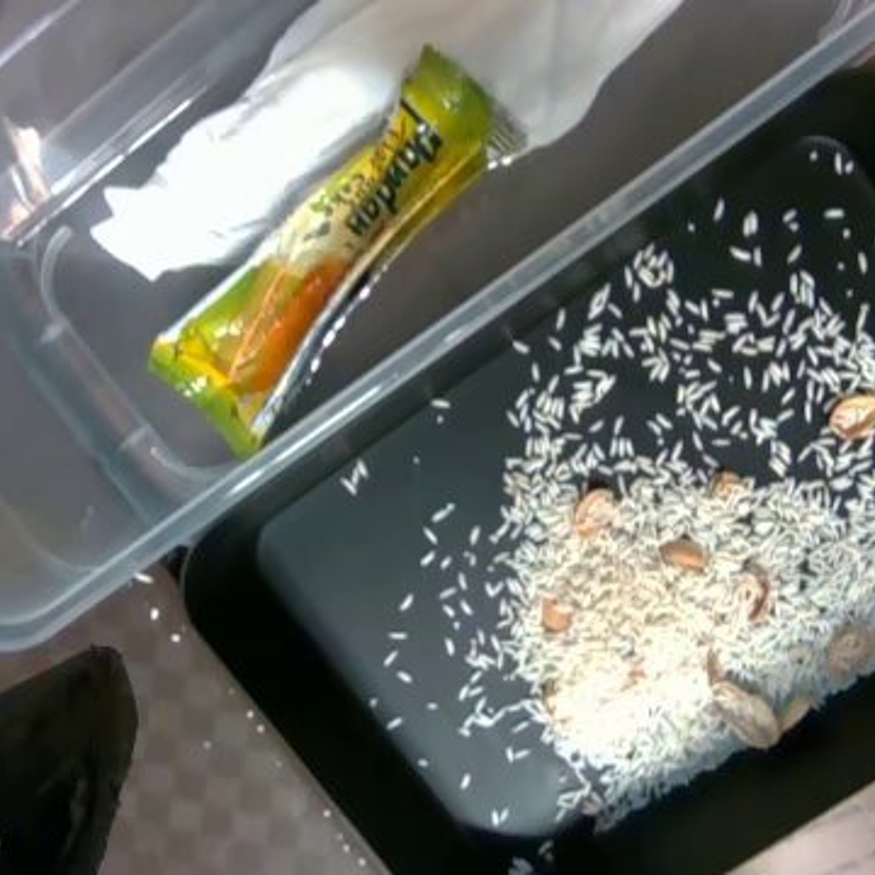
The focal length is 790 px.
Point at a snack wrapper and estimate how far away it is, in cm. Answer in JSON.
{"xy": [234, 351], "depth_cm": 25.1}
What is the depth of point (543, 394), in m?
0.27
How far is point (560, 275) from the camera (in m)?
0.26
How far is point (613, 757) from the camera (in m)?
0.29
